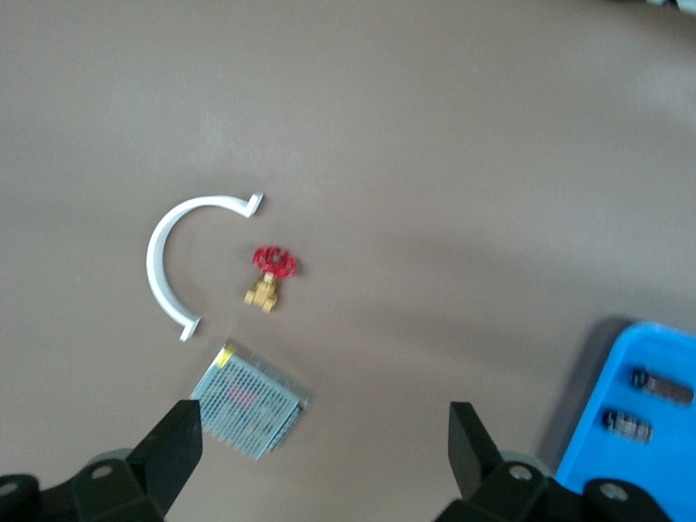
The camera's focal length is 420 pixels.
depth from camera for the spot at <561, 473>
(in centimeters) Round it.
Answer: I'd say 51 centimeters.
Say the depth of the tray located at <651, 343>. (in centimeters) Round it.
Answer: Looks like 52 centimeters.
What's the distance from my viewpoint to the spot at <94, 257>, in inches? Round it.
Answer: Roughly 21 inches from the viewpoint.
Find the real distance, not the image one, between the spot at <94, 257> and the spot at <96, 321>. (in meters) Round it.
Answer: About 0.08 meters apart.
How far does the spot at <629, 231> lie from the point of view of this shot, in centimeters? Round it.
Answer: The camera is 50 centimeters from the spot at <629, 231>.
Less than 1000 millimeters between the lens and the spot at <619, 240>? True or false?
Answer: true
